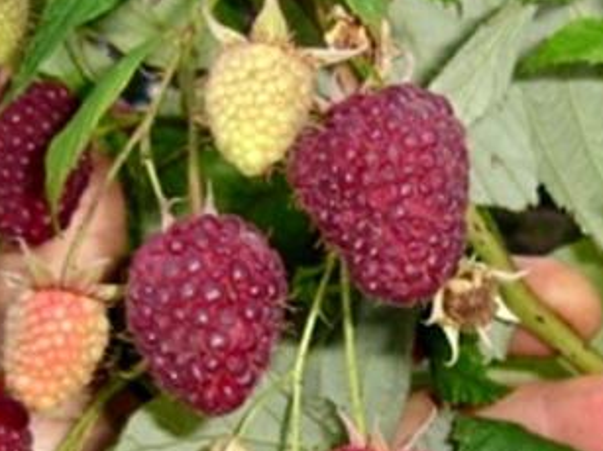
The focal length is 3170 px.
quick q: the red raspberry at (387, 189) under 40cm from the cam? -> no
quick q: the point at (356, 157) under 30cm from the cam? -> no
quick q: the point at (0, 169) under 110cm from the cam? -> yes
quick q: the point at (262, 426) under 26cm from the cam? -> no
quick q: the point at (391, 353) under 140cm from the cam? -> yes
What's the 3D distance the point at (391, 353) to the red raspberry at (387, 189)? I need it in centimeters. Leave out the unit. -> 9.7
